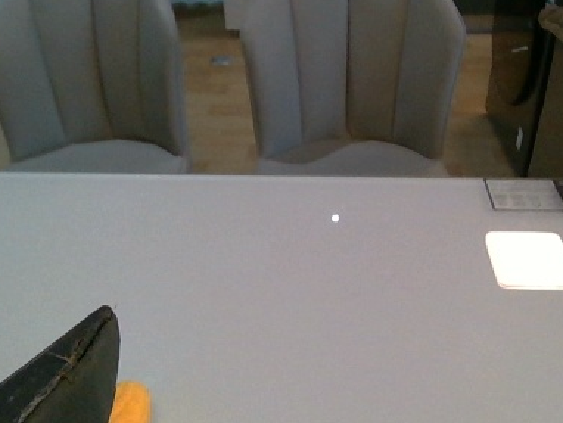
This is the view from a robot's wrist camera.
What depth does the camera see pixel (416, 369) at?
About 53.6 centimetres
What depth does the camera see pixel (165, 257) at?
About 69.0 centimetres
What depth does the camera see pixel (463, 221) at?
About 72.3 centimetres
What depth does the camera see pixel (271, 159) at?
About 140.8 centimetres
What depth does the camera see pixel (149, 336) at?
About 58.0 centimetres
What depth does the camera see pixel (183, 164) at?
About 141.5 centimetres
